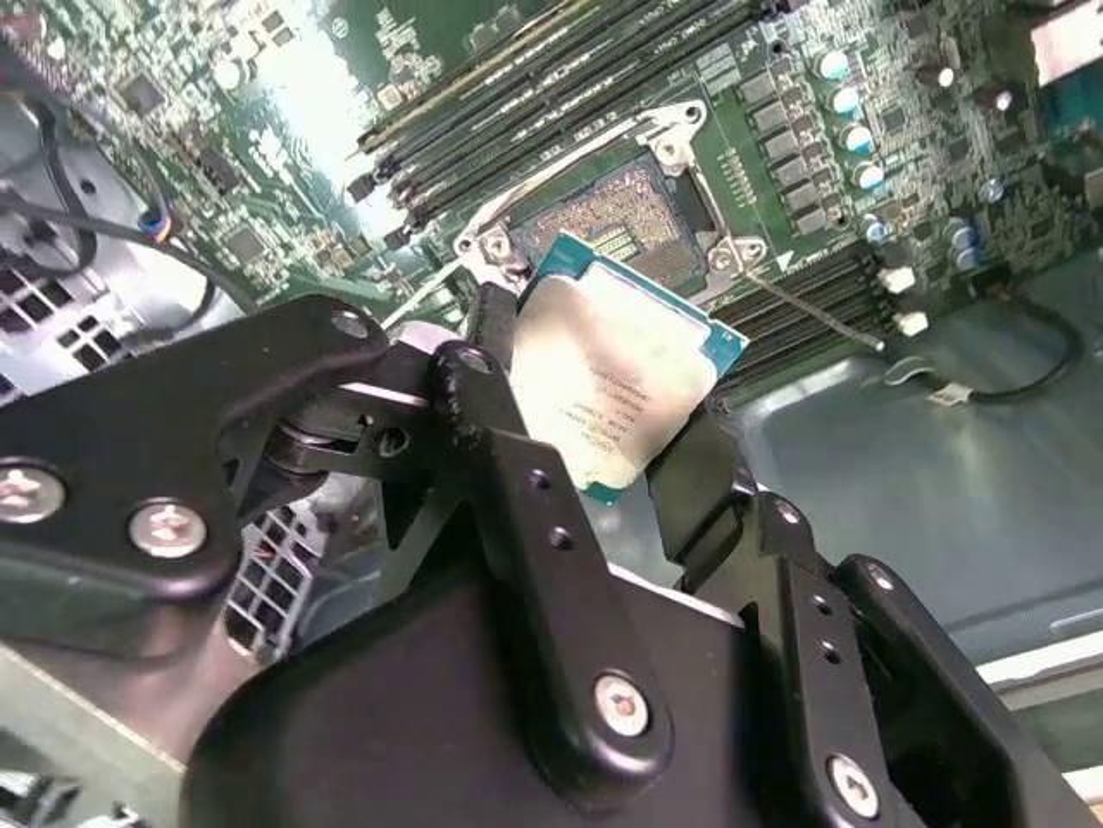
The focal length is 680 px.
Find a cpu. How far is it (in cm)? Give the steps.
Position in the image: (631, 380)
Endpoints: (515, 324), (683, 425)
Apparent size = sqrt((683 - 515)^2 + (425 - 324)^2) = 196 px
Actual size ≈ 4.2 cm
Depth = focal length * actual size / apparent size = 680 * 4.2 / 196 = 14.6 cm
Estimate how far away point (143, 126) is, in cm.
24.2
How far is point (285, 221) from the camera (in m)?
0.260
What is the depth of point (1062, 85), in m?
0.219
